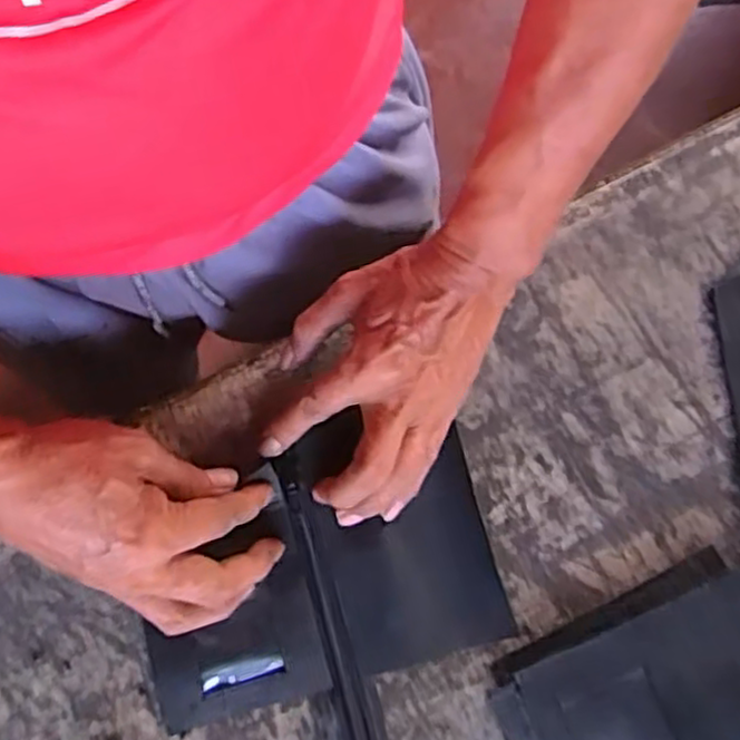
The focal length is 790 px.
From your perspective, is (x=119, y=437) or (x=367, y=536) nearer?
(x=119, y=437)

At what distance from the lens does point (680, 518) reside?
46.1cm

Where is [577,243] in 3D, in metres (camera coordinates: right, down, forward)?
(0.124, -0.078, 0.477)

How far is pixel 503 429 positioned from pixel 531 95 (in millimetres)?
192

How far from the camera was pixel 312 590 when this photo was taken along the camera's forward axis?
0.44 meters

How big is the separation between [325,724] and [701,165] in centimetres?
38.7

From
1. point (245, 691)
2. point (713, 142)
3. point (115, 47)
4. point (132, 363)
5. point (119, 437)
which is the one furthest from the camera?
point (132, 363)

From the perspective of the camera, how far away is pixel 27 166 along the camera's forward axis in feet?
0.81

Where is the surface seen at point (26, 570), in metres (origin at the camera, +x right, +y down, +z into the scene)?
(-0.188, 0.108, 0.433)

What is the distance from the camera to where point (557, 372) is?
467 mm

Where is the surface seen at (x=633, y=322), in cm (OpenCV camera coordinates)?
(15.4, -3.0, 47.6)

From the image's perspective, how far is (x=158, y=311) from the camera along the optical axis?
0.45m

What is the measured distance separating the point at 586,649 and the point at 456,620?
0.224 ft

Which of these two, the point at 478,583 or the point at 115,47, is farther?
the point at 478,583

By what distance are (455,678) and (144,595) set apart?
0.566 feet

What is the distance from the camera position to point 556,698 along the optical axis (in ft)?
1.43

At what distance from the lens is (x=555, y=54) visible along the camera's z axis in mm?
335

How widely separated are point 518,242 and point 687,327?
5.52 inches

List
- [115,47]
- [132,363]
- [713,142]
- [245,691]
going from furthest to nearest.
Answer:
[132,363]
[713,142]
[245,691]
[115,47]

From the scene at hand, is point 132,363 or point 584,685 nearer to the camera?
point 584,685

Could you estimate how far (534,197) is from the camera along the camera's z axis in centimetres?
37.7

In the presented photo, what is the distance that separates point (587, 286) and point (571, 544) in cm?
14.7

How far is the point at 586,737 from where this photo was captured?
1.407 ft
